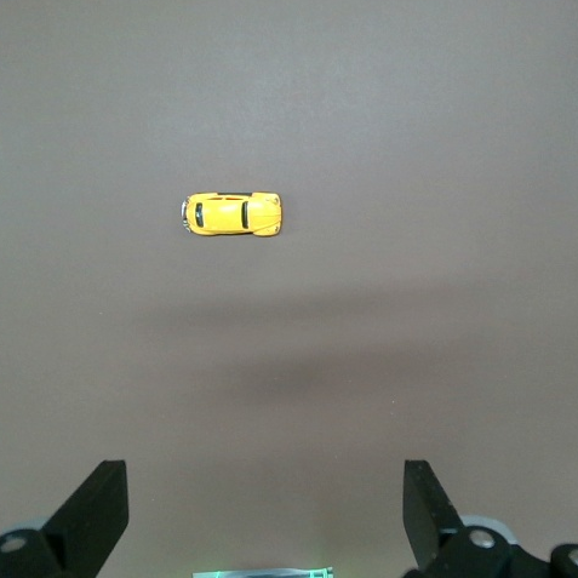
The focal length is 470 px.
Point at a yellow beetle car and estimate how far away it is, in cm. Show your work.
Position in the image: (211, 213)
Endpoints: (182, 213), (281, 213)
Size in the image = 281 - 182 = 99 px
Physical size ~ 11.0 cm
Depth = focal length * physical size / size in the image = 470 * 11.0 / 99 = 52.2 cm
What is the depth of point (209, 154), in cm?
52.0
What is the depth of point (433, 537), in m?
0.118
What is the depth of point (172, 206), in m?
0.534
